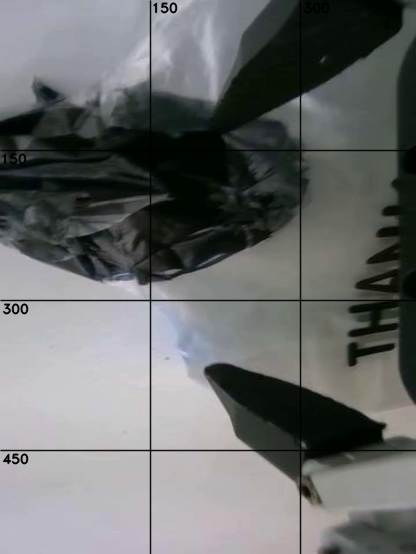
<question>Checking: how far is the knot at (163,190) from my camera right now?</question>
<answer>11.3cm</answer>
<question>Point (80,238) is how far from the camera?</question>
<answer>12.3cm</answer>
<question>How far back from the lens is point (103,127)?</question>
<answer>10.8cm</answer>
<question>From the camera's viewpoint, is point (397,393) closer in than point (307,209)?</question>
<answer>no</answer>
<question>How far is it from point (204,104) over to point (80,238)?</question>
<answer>6.7cm</answer>
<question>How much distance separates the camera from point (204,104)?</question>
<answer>10.9cm</answer>
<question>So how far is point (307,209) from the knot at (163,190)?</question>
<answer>5.5cm</answer>
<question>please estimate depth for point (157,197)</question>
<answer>11.3cm</answer>
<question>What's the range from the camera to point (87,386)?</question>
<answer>21.7cm</answer>
